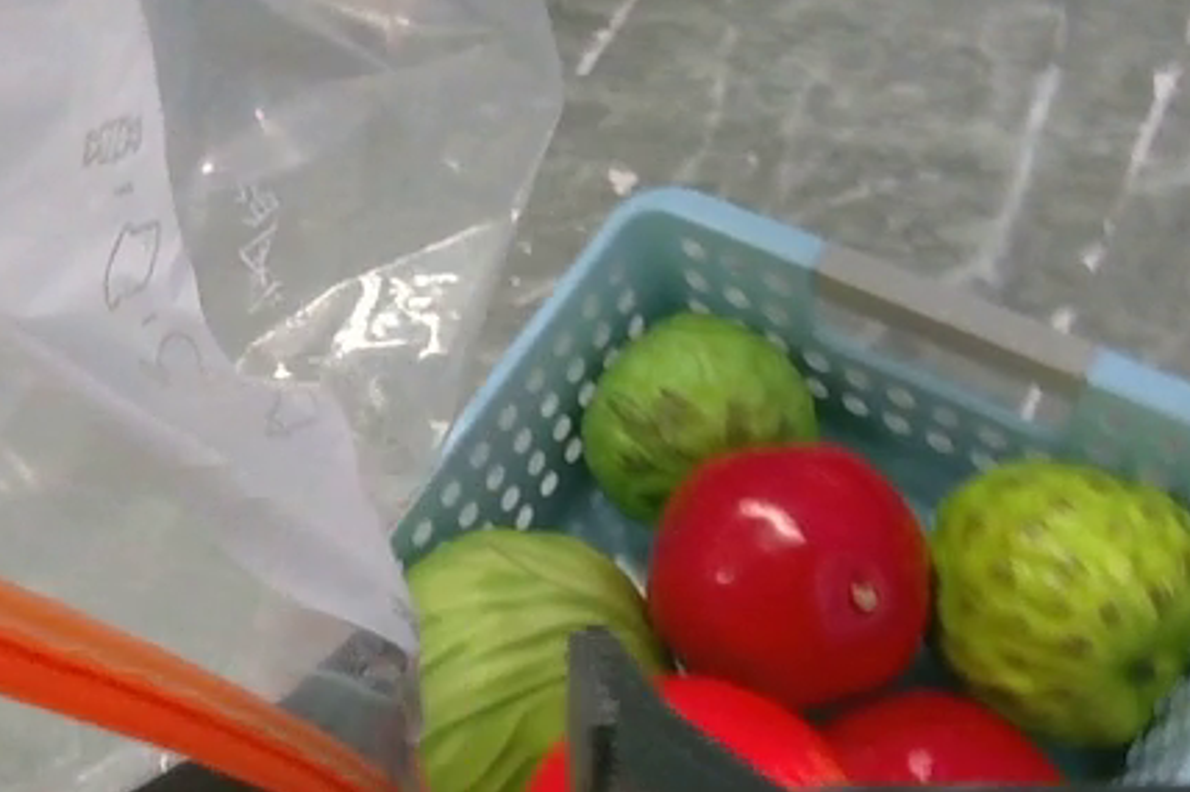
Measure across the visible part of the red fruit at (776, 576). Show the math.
True span ≈ 7.3 cm
Edges: (651, 576), (930, 576)
Span in pixels = 930 − 651 = 279 px
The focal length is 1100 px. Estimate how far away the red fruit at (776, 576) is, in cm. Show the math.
Distance from the camera = focal length × true span ÷ span in pixels = 1100 × 7.3 ÷ 279 = 28.8 cm
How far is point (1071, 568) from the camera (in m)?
0.266
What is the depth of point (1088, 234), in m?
0.390
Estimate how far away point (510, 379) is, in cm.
32.9
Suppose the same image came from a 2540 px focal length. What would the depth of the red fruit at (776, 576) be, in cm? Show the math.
Distance from the camera = focal length × true span ÷ span in pixels = 2540 × 7.3 ÷ 279 = 66.5 cm
